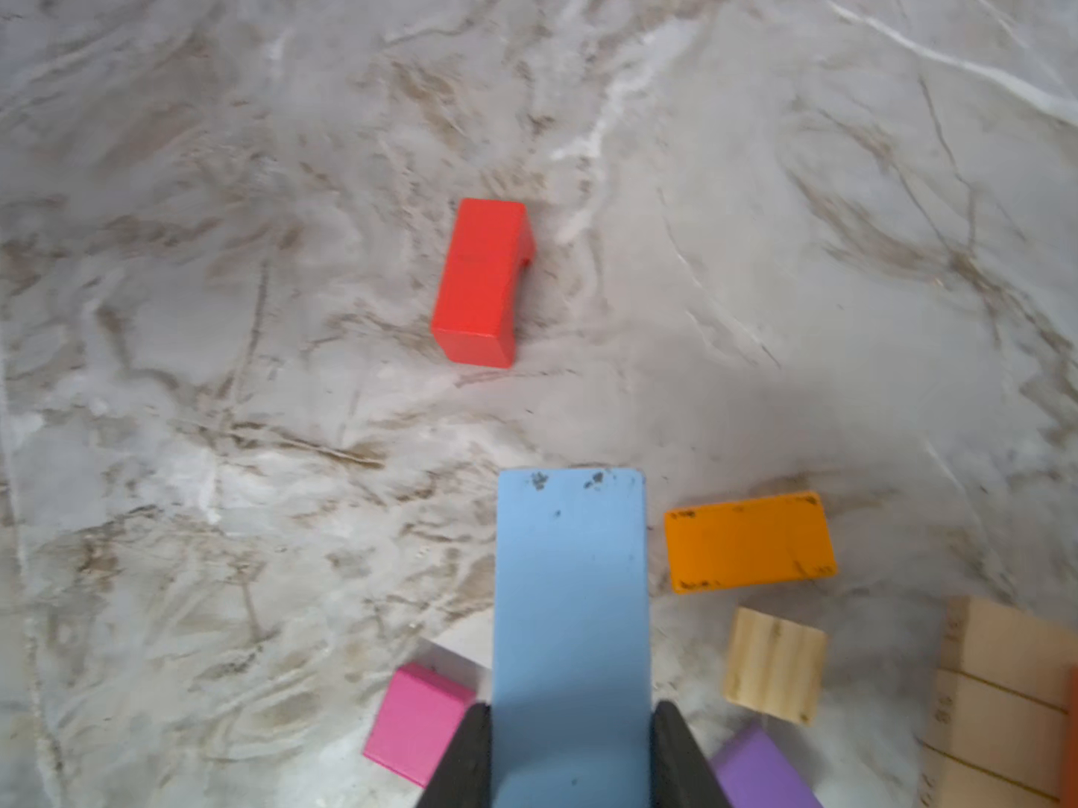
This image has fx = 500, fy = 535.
If a tracker's offset is estimated x minus true x (rightward positive), and it put the estimate on the orange block near <748, 542> when the truth was the magenta cube near <413, 724>, is the offset positive or negative?
Answer: positive
If this photo were placed immediately to the right of another photo, would the purple cube near <767, 791> be closer to the join than to this photo's outer edge?
Answer: no
Turn this photo 90° to the right: does the light blue bar end up above or below the orange block near <748, 542>?
Answer: above
Shove the tan cube near <774, 665> toward the light blue bar: does it go left or right in this picture?
Answer: left
Would the light blue bar lead if the light blue bar and the tan cube near <774, 665> got reeled in toward the camera together?
Answer: yes
Suppose a gust pushed the magenta cube near <413, 724> leftward in the camera's view. Would that bring it nearer to the purple cube near <767, 791> side to side?
Answer: no
